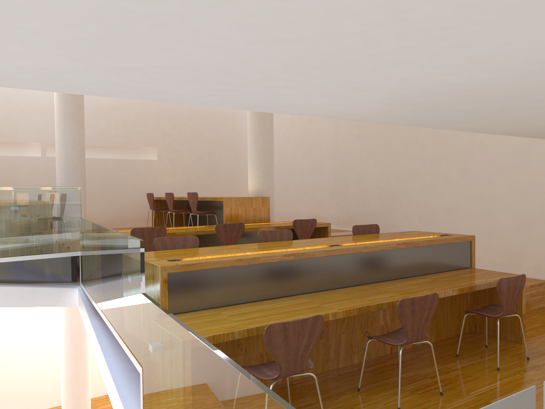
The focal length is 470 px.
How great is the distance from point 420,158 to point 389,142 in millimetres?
674

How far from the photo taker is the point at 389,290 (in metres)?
3.59

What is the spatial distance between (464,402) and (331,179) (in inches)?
230

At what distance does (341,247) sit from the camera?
3.76 m

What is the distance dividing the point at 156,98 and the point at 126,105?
9.18 metres

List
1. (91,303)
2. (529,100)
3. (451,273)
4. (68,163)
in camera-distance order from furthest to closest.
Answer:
(68,163), (91,303), (451,273), (529,100)

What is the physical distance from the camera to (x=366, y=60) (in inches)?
26.6

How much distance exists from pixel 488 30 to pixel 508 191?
5868 mm

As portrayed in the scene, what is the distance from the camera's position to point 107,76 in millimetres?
750

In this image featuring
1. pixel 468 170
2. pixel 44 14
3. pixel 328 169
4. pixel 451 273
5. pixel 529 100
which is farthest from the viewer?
pixel 328 169

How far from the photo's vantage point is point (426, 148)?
6809 mm

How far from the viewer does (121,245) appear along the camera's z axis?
334 cm

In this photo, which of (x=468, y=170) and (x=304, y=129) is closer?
(x=468, y=170)

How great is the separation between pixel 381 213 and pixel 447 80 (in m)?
6.93

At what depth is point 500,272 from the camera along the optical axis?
4.29 m

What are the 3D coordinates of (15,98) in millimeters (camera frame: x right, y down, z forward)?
(-4605, -1891, 8447)

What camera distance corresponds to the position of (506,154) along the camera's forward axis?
228 inches

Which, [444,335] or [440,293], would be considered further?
[444,335]

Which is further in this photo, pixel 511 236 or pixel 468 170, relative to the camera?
pixel 468 170

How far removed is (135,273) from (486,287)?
108 inches

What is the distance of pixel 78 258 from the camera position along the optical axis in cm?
714

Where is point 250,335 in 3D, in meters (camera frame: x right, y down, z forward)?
(-0.12, 0.73, 2.65)

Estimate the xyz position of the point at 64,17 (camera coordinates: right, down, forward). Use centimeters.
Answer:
(-22, -20, 50)
